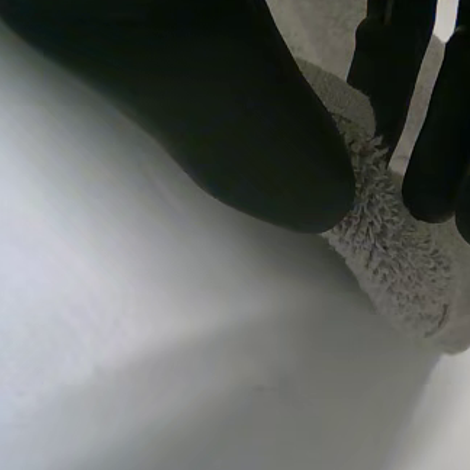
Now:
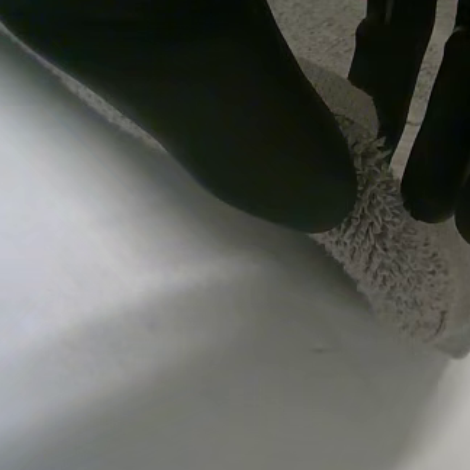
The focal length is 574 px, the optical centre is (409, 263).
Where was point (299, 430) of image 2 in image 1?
[235, 463]
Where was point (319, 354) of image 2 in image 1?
[261, 391]
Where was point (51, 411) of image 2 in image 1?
[0, 450]
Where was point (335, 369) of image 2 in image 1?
[275, 404]
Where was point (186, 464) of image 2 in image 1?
out of view
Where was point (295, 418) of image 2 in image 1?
[232, 452]
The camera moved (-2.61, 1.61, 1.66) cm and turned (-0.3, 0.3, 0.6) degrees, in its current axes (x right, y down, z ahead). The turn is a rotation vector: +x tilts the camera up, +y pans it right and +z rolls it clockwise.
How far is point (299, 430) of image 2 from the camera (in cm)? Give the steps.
Same point in image 1: (235, 463)
Lens distortion: small
Corrected for the turn = (235, 463) rotated by (0.3, -0.3, -0.6) degrees = (234, 462)
Disparity in x = 234 - 299 = -65 px
Pixels from centre = 234 - 409 = -175 px
Depth = (focal length · move right - pixels from centre · move ahead) / disparity = (574 · (-2.61) - (-175) · 1.66) / (-65) = (-1498.14 - (-290.5)) / (-65) = -1207.64 / (-65) = 18.6 cm
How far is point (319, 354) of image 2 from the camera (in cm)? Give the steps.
Same point in image 1: (261, 391)
Lens distortion: small
Corrected for the turn = (261, 391) rotated by (0.3, -0.3, -0.6) degrees = (259, 390)
Disparity in x = 259 - 319 = -60 px
Pixels from centre = 259 - 409 = -150 px
Depth = (focal length · move right - pixels from centre · move ahead) / disparity = (574 · (-2.61) - (-150) · 1.66) / (-60) = (-1498.14 - (-249)) / (-60) = -1249.14 / (-60) = 20.8 cm
